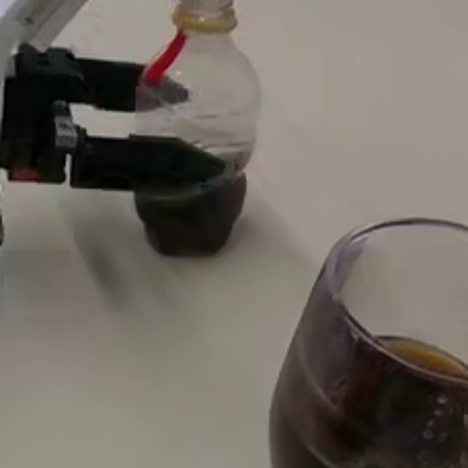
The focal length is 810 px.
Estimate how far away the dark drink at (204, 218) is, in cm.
43.4
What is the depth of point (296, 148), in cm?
54.5
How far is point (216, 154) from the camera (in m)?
0.407
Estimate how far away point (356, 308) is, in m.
0.201
